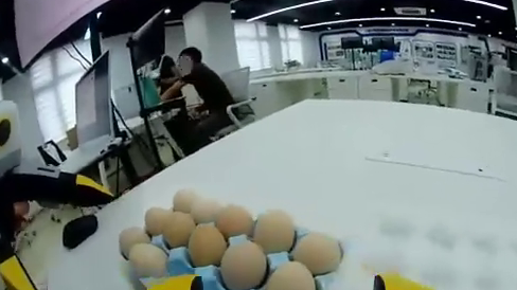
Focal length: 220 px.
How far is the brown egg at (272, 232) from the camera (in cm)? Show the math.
Actual size ≈ 4.0 cm
Opposite edges: (253, 232), (295, 232)
Size in the image = 295 − 253 = 42 px
Distance = focal length × actual size ÷ size in the image = 220 × 4.0 ÷ 42 = 21.0 cm
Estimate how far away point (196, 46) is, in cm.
362.7
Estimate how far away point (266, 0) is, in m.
3.988
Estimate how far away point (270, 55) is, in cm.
576.5
